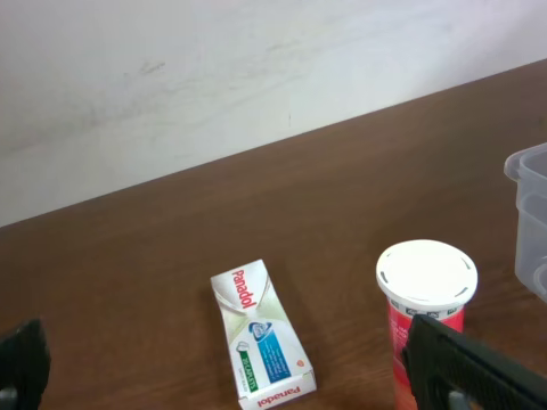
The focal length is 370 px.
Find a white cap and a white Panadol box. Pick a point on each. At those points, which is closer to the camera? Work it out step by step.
White cap: pixel (425, 269), depth ≈ 14.3 cm
White Panadol box: pixel (270, 363), depth ≈ 24.7 cm
Depths: 14.3 < 24.7
Closer to the camera: white cap
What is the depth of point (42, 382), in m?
0.093
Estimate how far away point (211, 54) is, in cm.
54.9
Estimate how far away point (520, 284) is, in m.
0.274
